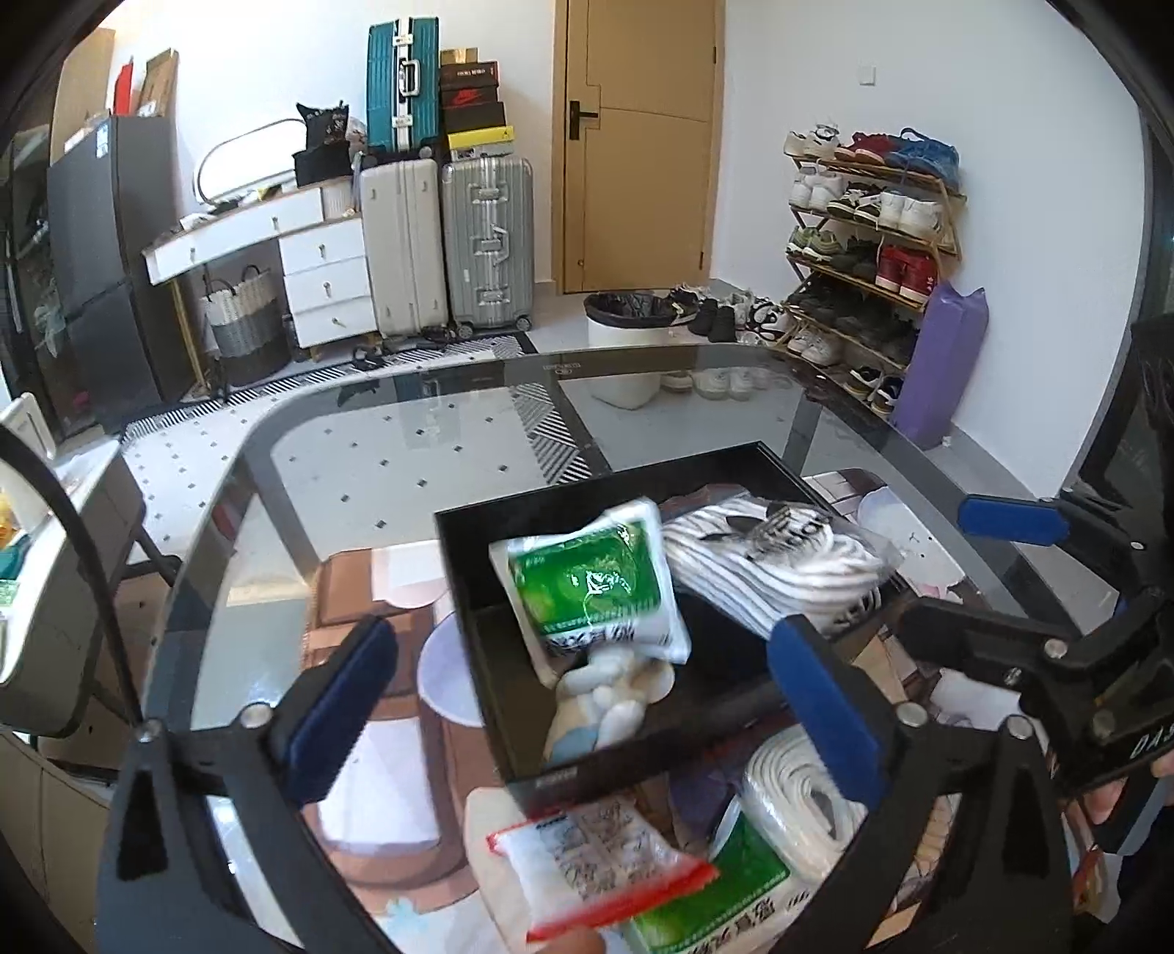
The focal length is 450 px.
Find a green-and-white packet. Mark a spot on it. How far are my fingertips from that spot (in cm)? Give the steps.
Where the fingertips would meet: pixel (584, 605), depth ≈ 13.1 cm
Green-and-white packet: pixel (594, 579), depth ≈ 17.1 cm
Ahead = object depth - fingertip depth = 17.1 - 13.1 = 4.0 cm
Right of the fingertips ≈ 0.4 cm
Down from the fingertips ≈ 0.0 cm
Straight-line distance = √(ahead² + right² + down²) = √(4.0² + 0.4² + 0.0²) = 4.0 cm
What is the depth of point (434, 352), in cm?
161.7
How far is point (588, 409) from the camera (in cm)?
43.1
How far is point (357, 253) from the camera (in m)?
1.372
